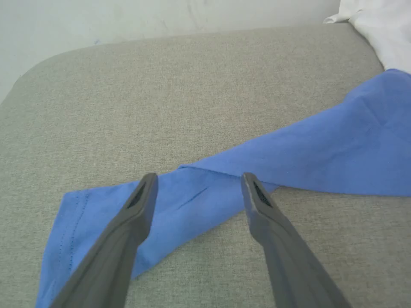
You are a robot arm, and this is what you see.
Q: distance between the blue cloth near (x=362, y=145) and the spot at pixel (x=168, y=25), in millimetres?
I'd say 433 millimetres.
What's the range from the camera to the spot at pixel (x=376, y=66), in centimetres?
22.3 centimetres from the camera.
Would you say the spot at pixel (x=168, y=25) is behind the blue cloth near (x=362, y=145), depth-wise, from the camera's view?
yes
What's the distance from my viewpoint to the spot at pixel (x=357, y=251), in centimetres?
About 13.4 centimetres from the camera.
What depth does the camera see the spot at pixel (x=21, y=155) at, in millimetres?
Depth: 214 millimetres.
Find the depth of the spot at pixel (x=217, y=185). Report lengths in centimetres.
The depth is 15.8 centimetres.
